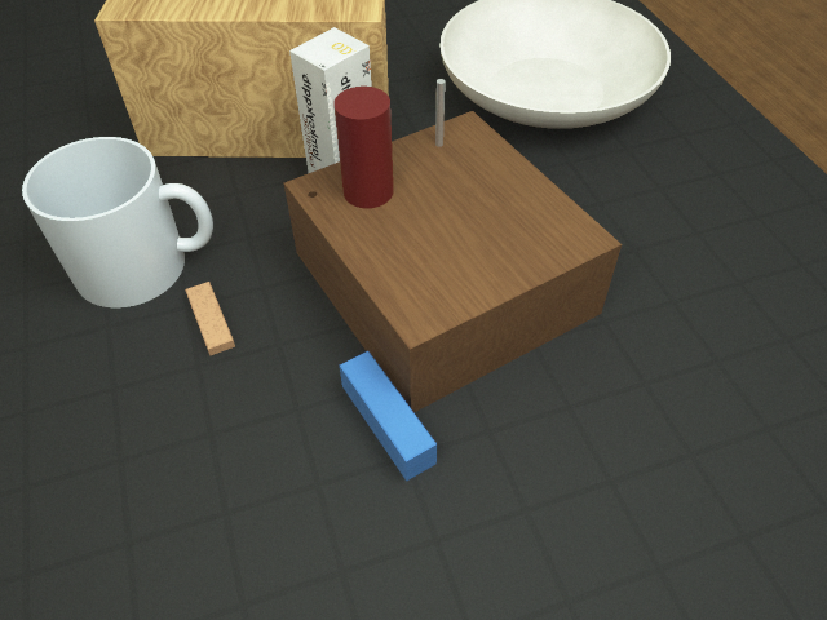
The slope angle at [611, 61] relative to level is 31 deg.
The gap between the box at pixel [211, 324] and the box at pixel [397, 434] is 0.080 m.
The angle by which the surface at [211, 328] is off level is 0 deg.
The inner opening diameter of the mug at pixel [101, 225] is 0.078 m.
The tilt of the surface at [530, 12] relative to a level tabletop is 51 deg.
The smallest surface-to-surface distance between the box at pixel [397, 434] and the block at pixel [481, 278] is 0.006 m.
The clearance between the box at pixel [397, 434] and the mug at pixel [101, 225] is 0.143 m.
